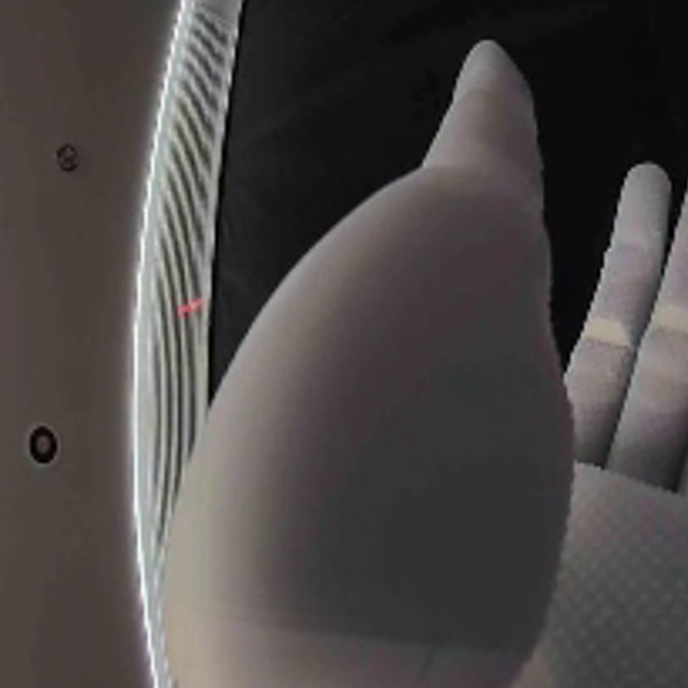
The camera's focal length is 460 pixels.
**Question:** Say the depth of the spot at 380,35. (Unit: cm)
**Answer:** ~82.0 cm.

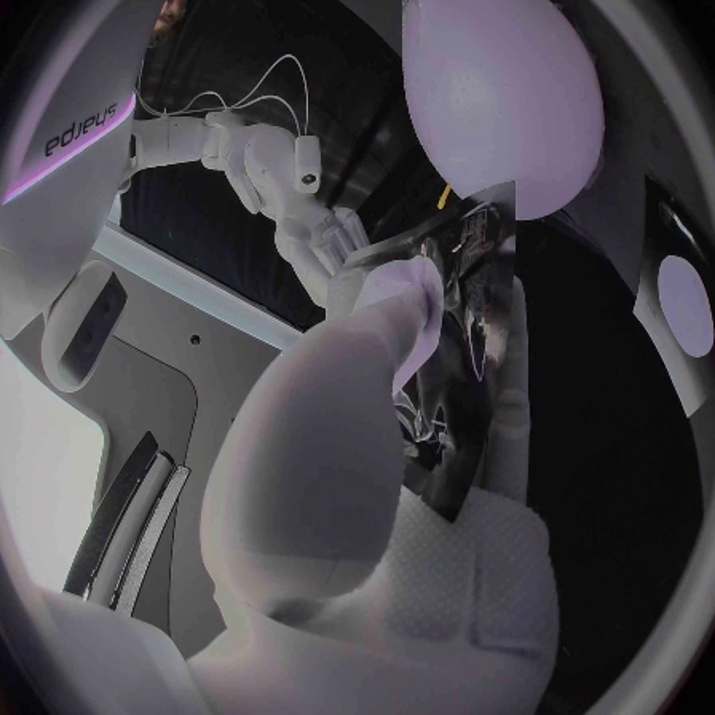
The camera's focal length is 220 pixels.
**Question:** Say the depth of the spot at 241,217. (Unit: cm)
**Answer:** ~105.1 cm.

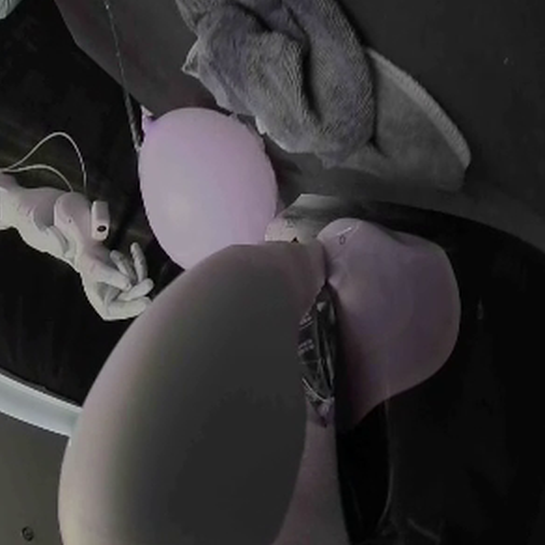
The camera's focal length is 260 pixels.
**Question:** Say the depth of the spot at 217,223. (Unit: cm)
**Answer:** ~25.4 cm.

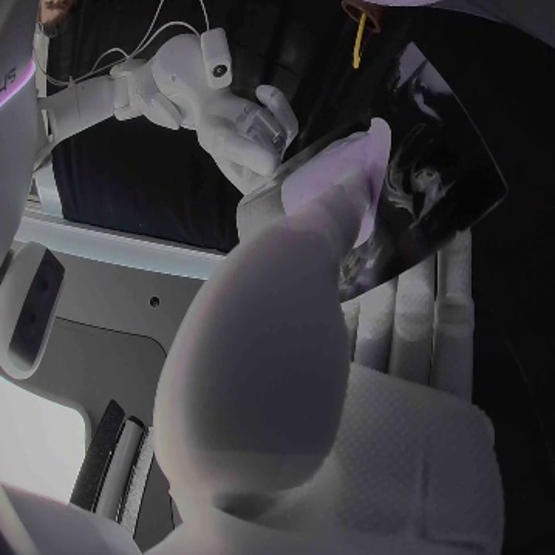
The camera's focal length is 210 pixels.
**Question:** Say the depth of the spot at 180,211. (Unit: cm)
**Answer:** ~133.9 cm.

